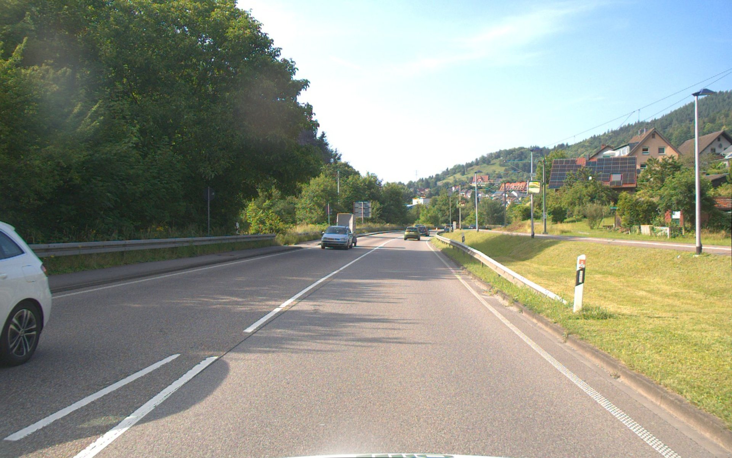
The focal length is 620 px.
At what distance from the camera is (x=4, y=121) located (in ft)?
51.9

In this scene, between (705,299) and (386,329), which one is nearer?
(386,329)

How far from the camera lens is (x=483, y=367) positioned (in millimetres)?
6993

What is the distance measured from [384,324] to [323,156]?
25154 millimetres

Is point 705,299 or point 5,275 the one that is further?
point 705,299

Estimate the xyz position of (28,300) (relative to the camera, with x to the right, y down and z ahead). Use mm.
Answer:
(-3611, 756, 6476)

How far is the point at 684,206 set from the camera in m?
45.0

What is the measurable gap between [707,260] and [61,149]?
59.1ft

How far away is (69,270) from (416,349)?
4.34 m

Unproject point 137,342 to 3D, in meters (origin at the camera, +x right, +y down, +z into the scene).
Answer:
(-3.01, 1.43, 7.91)

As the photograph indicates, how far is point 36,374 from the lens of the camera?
6233mm

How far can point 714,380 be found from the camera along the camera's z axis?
19.2 ft

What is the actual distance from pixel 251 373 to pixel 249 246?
87.9ft

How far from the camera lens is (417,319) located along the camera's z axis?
34.8ft

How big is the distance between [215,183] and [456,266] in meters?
13.8

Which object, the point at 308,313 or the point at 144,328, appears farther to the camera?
the point at 308,313

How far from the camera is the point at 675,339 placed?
7.84 m

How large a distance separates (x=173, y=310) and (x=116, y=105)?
57.9 ft

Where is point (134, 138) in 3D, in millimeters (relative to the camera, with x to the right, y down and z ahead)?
(-9580, -3345, 24866)

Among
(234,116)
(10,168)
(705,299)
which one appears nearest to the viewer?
(705,299)

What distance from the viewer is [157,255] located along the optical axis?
21333 millimetres

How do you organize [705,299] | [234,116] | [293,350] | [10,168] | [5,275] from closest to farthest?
[5,275] → [293,350] → [705,299] → [10,168] → [234,116]

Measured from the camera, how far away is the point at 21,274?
6401mm
